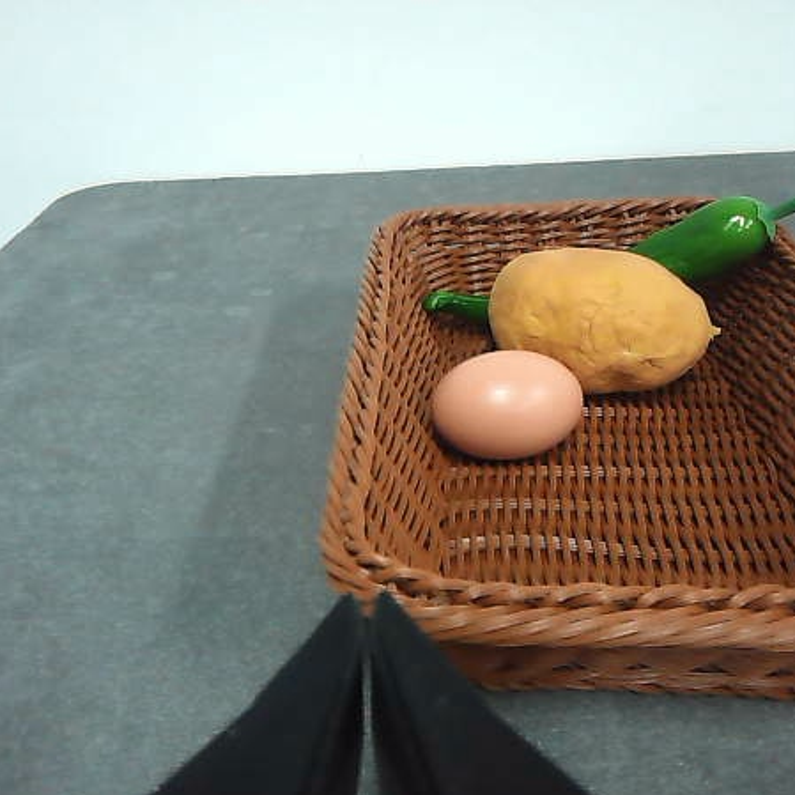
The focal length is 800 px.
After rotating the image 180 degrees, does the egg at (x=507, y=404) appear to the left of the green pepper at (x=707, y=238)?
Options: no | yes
no
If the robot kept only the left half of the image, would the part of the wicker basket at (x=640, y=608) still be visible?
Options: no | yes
no
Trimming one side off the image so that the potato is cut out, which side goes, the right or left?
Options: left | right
right
